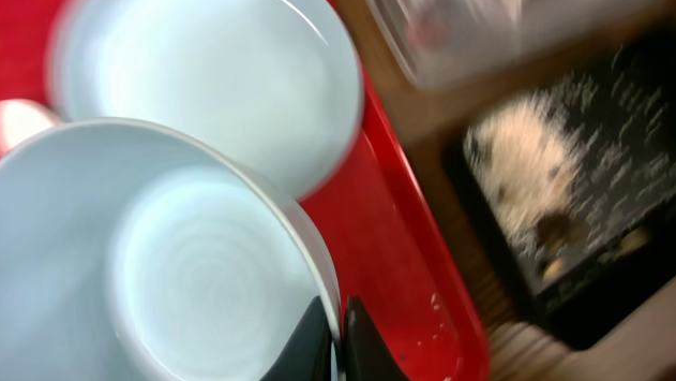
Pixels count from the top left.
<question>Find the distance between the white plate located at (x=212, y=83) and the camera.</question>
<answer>Around 233 millimeters.</answer>
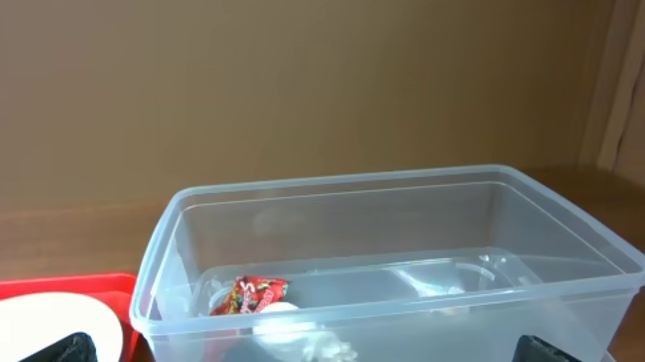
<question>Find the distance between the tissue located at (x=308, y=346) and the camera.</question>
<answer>Around 242 millimeters.</answer>
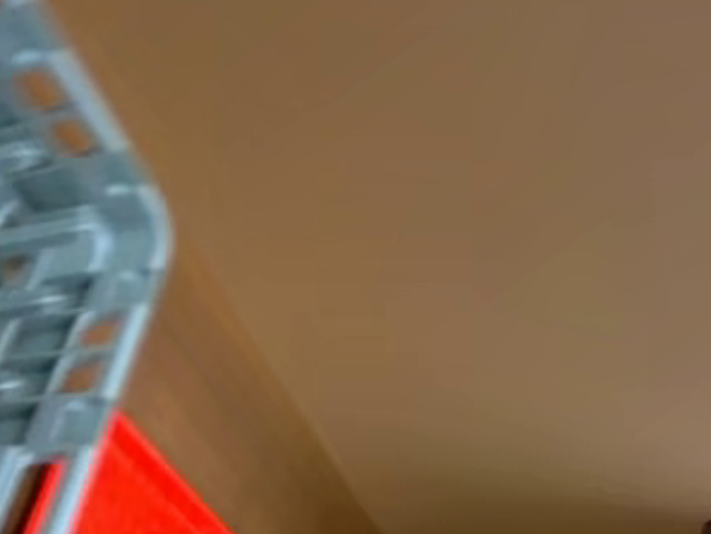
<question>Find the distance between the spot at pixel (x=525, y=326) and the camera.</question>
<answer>Around 747 millimeters.</answer>
